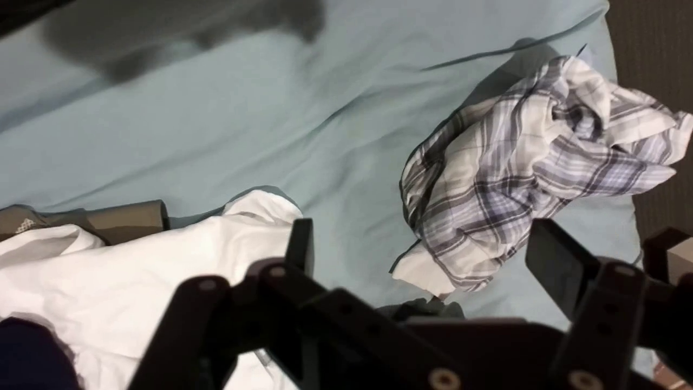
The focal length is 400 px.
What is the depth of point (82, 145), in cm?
40.3
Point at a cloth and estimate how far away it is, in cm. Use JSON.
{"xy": [569, 140], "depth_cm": 46.1}
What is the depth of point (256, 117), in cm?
43.9
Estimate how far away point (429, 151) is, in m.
0.493
